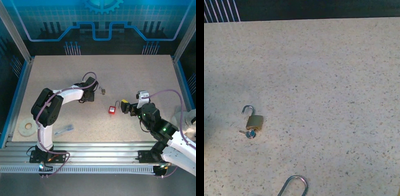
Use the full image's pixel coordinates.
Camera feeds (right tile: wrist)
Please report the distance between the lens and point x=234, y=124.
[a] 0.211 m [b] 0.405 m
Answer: b
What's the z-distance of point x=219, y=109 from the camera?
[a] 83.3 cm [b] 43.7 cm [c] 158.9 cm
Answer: b
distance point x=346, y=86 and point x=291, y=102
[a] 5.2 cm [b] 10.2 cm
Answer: b
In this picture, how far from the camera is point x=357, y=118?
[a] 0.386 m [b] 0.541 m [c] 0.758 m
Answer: a
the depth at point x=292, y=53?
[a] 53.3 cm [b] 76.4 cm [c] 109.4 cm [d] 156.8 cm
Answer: a
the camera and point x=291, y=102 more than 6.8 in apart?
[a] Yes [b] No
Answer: a
